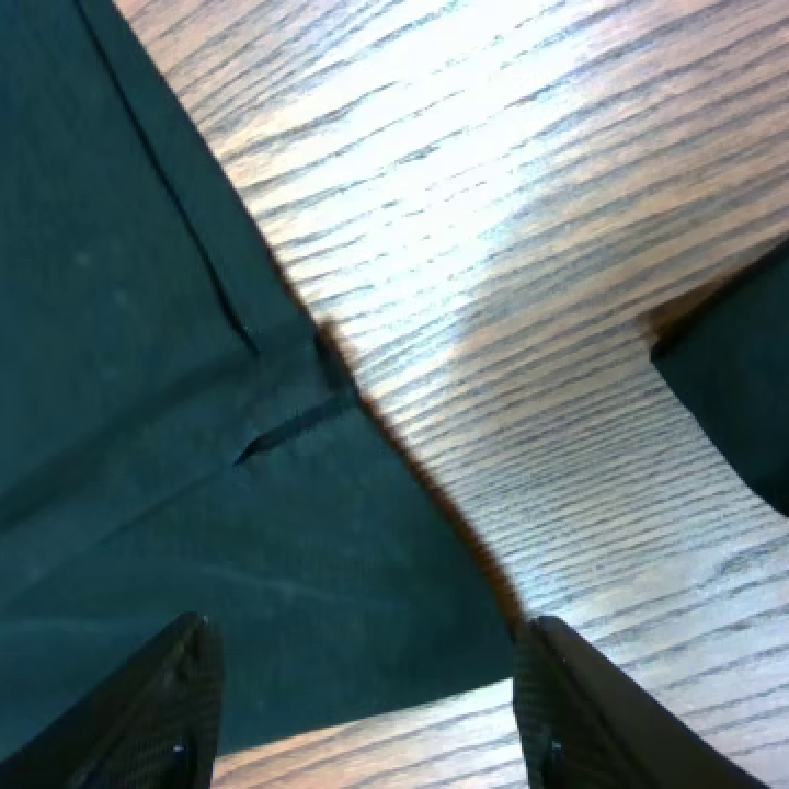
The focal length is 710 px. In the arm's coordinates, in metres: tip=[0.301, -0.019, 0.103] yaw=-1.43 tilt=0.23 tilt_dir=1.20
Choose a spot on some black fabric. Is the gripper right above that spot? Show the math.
Black fabric: at (29, 448)
Going straight down, the gripper lands at: (450, 392)
Offset right in the image ≈ -0.142 m
Offset up in the image ≈ -0.031 m
Image right, in the arm's axes = (cos(yaw), sin(yaw)) = (cos(-1.43), sin(-1.43)) = (0.140, -0.990)
Image up, in the arm's axes = (-sin(yaw), cos(yaw)) = (0.990, 0.140)
Move = offset right × image right + offset up × image up = -0.142 × (0.140, -0.990) + (-0.031) × (0.990, 0.140) = (-0.051, 0.136) m
Target = tip + move = (0.301, -0.019) + (-0.051, 0.136) = (0.250, 0.117) m
Distance to move = √((-0.051)² + 0.136²) = 0.145 m
Lined up (within 0.02 m)? 0.145 ≥ 0.02, so no
